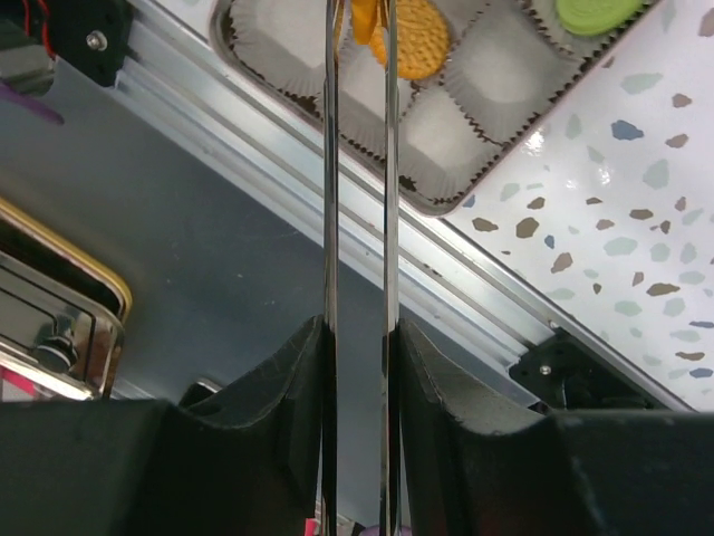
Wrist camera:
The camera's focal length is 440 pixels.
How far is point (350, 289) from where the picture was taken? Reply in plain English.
Close to 40.7cm.
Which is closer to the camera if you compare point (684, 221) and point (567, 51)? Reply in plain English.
Point (567, 51), by the look of it.
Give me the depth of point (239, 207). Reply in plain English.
Approximately 38.6cm.
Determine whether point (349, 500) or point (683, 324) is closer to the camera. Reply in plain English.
Point (683, 324) is nearer the lens.
